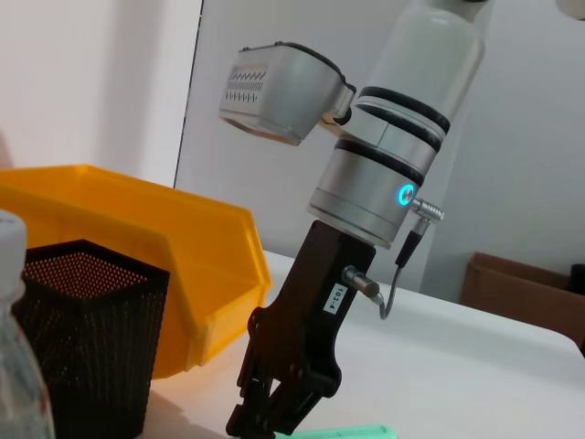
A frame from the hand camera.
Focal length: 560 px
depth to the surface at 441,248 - 304.3 centimeters
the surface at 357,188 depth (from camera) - 30.1 centimeters
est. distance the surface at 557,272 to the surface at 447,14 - 292.1 centimeters
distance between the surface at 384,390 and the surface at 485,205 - 265.5 centimeters
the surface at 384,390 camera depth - 47.9 centimeters
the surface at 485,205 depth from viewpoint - 294.3 centimeters
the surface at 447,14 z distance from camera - 30.1 centimeters
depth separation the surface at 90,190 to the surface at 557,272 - 236.1 centimeters
